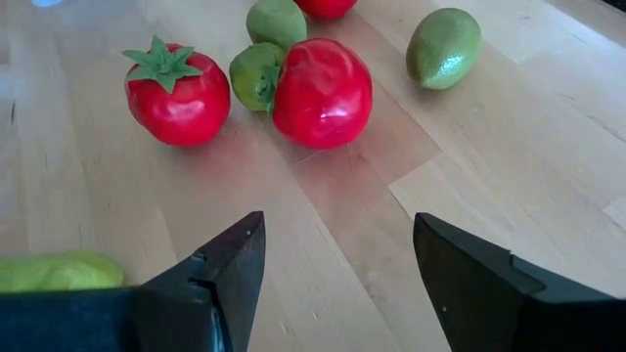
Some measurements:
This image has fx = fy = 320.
<question>Would pulling the red tomato located at x=323, y=98 toward the green fruit located at x=444, y=47 mean dragging it to the right in the image?
[A] yes
[B] no</question>
<answer>[A]</answer>
<question>After a horizontal flip of the picture, which one should I tell a viewer is the rightmost, the red tomato located at x=323, y=98 or the green fruit located at x=444, y=47?
[A] the red tomato
[B] the green fruit</question>
<answer>[A]</answer>
